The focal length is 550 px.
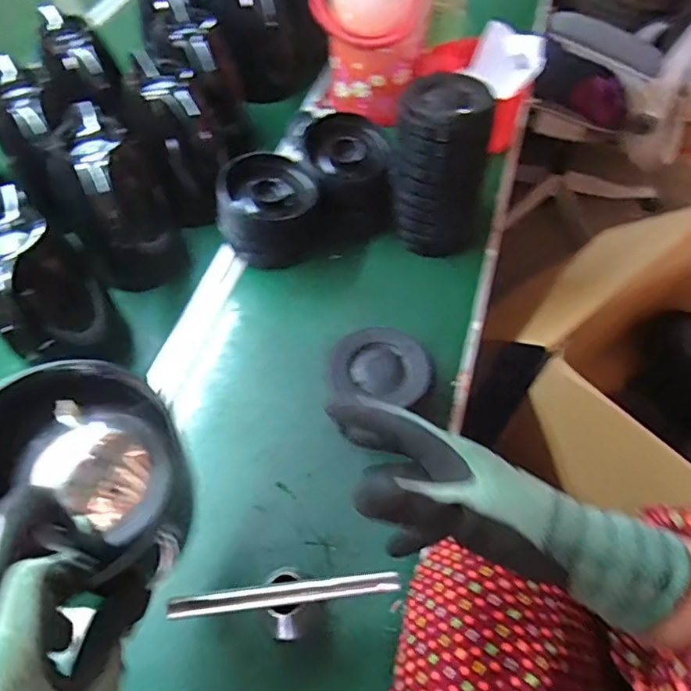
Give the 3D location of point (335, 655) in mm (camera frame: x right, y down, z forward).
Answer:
(-9, 288, 511)

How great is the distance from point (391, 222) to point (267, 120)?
0.400 meters

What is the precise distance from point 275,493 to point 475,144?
1.570ft

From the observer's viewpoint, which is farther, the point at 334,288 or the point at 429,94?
the point at 334,288

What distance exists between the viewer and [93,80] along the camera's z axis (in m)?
0.748

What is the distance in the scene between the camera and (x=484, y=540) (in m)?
0.291

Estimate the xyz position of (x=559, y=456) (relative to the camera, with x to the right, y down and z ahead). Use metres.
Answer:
(0.299, 0.155, 0.769)

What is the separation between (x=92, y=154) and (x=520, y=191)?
1.632m

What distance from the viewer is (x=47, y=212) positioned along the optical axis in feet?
2.463

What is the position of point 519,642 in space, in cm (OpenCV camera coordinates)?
(13.0, 22.1, 41.0)

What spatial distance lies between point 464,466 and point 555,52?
4.200 feet

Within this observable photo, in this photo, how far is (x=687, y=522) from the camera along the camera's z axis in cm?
30.9

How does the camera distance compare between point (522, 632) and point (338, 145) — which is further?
point (338, 145)

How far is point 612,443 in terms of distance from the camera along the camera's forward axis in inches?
27.51

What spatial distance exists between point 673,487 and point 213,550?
0.540 meters

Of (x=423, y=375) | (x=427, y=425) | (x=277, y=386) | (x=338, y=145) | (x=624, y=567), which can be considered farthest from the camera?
(x=338, y=145)

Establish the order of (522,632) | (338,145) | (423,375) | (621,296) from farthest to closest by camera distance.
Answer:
(621,296) > (338,145) > (423,375) > (522,632)

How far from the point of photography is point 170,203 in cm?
74.5

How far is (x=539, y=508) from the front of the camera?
11.61 inches

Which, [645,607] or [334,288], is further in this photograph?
[334,288]

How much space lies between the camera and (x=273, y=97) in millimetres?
1087

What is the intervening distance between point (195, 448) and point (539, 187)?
1658 millimetres

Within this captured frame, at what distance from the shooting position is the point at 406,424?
13.52 inches
